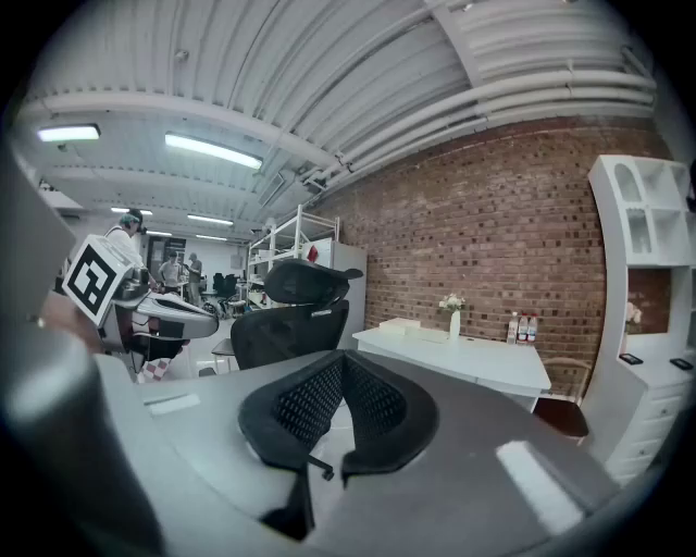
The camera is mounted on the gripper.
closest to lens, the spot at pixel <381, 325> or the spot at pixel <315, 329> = spot at pixel <315, 329>
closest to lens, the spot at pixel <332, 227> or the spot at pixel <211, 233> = spot at pixel <332, 227>
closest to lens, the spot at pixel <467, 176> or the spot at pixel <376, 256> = spot at pixel <467, 176>
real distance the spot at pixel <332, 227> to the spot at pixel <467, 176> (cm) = 172
